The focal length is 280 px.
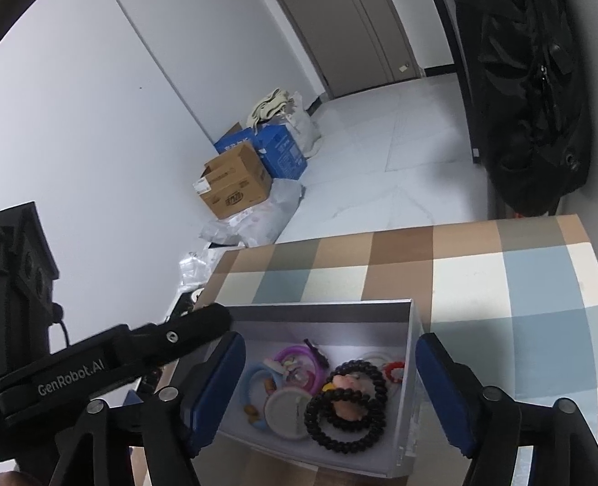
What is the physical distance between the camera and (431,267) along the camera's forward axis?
221 millimetres

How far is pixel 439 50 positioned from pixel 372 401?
2.42 metres

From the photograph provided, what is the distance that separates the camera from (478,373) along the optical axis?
0.467 ft

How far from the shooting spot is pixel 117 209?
893 mm

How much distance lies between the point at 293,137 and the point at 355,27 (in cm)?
129.7

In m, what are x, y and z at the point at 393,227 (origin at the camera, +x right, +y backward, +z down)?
(0.307, -0.879, -0.054)

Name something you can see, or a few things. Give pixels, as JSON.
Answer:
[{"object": "black bracelets", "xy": [347, 419]}]

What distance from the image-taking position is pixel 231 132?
54.77 inches

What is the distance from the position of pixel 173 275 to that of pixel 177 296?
0.09 meters

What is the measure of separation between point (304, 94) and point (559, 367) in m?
2.41

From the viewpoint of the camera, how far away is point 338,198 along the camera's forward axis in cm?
114.2

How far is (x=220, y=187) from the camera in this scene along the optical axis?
3.643ft

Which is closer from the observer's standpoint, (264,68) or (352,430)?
(352,430)

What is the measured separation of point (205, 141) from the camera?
1.26 metres

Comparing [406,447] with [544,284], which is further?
[544,284]

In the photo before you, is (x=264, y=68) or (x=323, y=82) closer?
(x=264, y=68)

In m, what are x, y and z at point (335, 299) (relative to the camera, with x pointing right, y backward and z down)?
(0.033, -0.254, 0.052)

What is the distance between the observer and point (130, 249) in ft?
3.06
